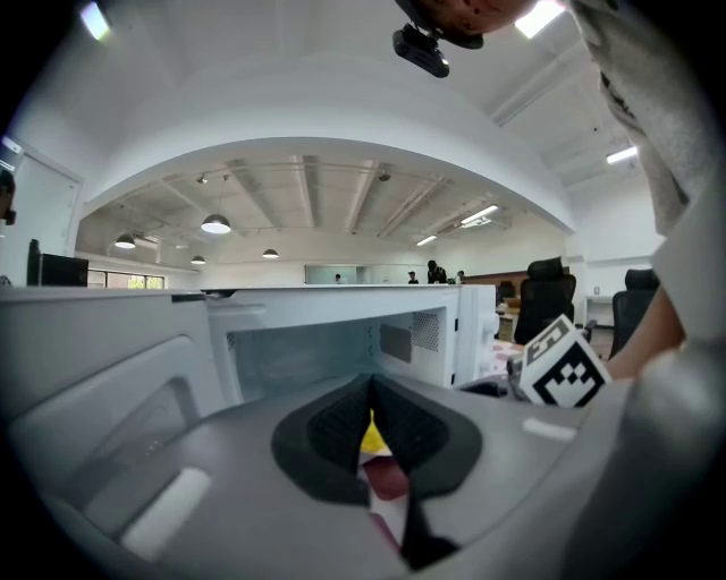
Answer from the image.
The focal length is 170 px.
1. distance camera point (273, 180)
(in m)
Approx. 2.80 metres
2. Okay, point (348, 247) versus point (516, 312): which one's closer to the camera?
Point (516, 312)
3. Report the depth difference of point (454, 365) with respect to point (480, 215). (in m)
Approx. -3.20 metres
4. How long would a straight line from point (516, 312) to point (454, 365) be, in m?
Approx. 1.84 metres
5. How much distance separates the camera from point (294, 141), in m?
Approx. 0.98 metres
